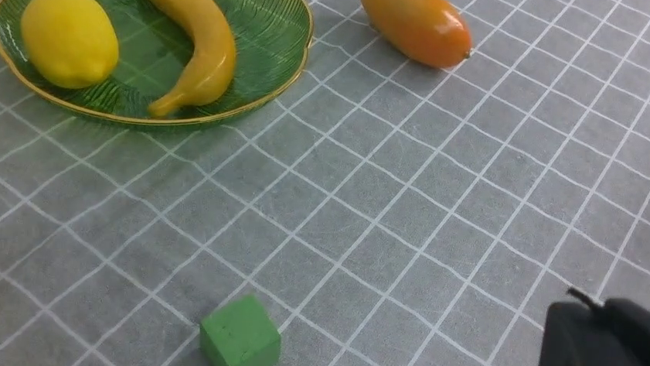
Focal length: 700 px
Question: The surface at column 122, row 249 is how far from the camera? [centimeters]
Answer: 45.1 cm

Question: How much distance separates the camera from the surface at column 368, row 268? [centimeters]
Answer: 46.9 cm

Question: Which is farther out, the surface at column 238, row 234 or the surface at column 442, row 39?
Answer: the surface at column 442, row 39

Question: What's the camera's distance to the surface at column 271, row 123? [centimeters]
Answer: 54.2 cm

